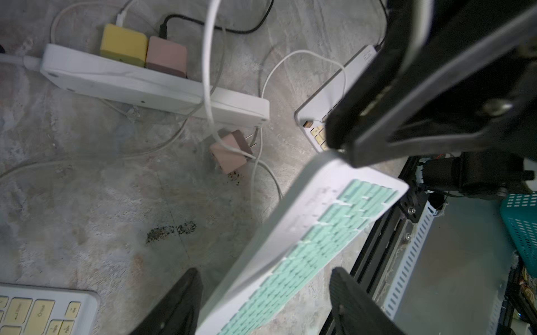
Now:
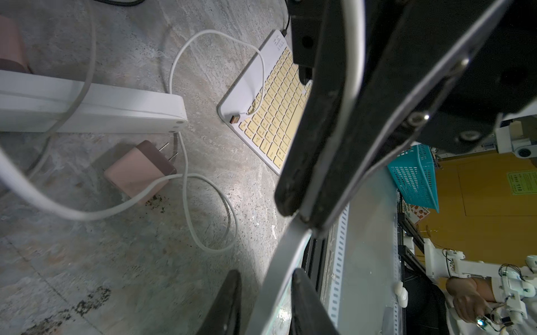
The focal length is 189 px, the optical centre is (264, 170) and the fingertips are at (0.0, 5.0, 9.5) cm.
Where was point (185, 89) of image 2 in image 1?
[273, 95]
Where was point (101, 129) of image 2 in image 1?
[214, 118]
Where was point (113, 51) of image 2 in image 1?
[231, 65]
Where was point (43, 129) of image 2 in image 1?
[186, 113]
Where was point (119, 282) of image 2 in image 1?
[202, 223]
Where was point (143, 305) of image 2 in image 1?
[211, 246]
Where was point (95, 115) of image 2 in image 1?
[213, 107]
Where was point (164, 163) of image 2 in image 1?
[247, 148]
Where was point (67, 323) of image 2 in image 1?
[171, 235]
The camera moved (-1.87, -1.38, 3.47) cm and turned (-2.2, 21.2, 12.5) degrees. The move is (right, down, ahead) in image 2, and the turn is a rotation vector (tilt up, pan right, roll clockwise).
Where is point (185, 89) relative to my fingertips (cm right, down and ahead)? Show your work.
Match in image 1: (273, 95)
Lens distortion: small
Without the rotation = (273, 95) rotated by (2.2, -21.2, -12.5) degrees = (182, 89)
Shift in x = 182 − 185 = -3 px, too small to triangulate
Estimated depth ≈ 23.8 cm
Right of the camera ≈ -10.0 cm
Down from the camera ≈ -9.7 cm
From the fingertips = (right, down, depth) − fingertips = (-10.0, -9.7, 23.8) − (0.0, 5.0, 9.5) = (-10.0, -14.7, 14.3) cm
Would the fingertips close on that exact spot? no
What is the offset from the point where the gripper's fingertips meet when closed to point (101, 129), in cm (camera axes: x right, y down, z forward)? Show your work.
Match in image 1: (214, 118)
Lens distortion: small
Without the rotation = (214, 118) rotated by (2.2, -21.2, -12.5) degrees = (111, 122)
Shift in x = 111 − 101 = 10 px
Pixels from centre = 111 − 264 = -153 px
Depth = (focal length × move right − pixels from centre × move ahead) ÷ shift = (189 × (-1.87) − (-153) × 3.47) ÷ 10 = (-353.43 − (-530.91)) ÷ 10 = 177.48 ÷ 10 = 17.7 cm
Right of the camera ≈ -15.3 cm
Down from the camera ≈ -3.6 cm
From the fingertips = (right, down, depth) − fingertips = (-15.3, -3.6, 17.7) − (0.0, 5.0, 9.5) = (-15.3, -8.6, 8.2) cm
Would the fingertips close on that exact spot? no
